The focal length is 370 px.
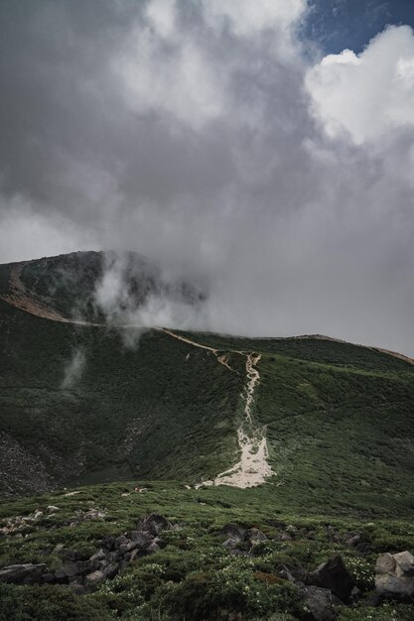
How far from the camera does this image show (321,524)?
2359 centimetres

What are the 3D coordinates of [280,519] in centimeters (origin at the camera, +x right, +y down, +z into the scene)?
(516, 1469, 2603)

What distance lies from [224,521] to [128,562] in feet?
29.8

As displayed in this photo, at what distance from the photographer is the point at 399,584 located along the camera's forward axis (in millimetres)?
12188

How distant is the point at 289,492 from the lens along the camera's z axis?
4212cm

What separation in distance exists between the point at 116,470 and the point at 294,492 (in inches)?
1584

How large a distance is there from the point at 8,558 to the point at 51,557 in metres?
2.41

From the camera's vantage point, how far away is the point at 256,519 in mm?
25047

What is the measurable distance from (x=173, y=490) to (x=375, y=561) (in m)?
28.5

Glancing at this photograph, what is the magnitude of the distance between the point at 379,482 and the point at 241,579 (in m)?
46.9

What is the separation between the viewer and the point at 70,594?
11.4 metres

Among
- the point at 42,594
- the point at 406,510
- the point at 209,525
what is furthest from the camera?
the point at 406,510

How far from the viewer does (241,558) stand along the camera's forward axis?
15.5 meters

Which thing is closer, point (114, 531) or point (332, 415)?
point (114, 531)

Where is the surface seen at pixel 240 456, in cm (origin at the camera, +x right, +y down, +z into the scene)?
(488, 2118, 5356)

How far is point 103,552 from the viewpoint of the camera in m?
17.6

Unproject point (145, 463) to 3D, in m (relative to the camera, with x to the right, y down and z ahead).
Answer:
(-11.38, 28.37, 68.50)

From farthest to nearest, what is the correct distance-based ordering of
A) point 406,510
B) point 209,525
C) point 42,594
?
point 406,510 > point 209,525 > point 42,594

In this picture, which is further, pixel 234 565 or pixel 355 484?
pixel 355 484

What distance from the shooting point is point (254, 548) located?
17203 mm

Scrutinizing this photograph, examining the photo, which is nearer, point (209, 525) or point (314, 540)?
point (314, 540)

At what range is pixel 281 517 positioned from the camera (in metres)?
28.0

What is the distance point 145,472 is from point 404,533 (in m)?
52.8
